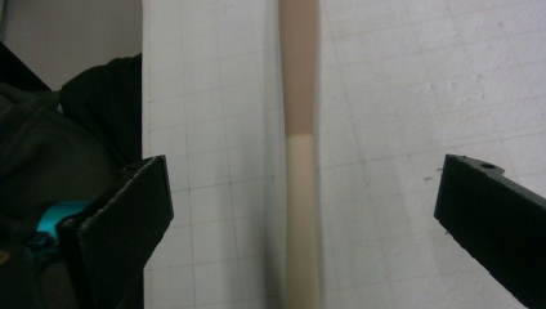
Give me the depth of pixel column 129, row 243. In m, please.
About 0.071 meters.

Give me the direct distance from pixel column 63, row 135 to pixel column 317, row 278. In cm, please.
Straight line: 21.5 centimeters.

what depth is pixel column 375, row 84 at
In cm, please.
Close to 16.0 centimeters.

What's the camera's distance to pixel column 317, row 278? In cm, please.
Its depth is about 13.4 centimeters.

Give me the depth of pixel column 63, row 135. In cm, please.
21.6 centimeters from the camera.

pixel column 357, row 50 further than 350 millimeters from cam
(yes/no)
No

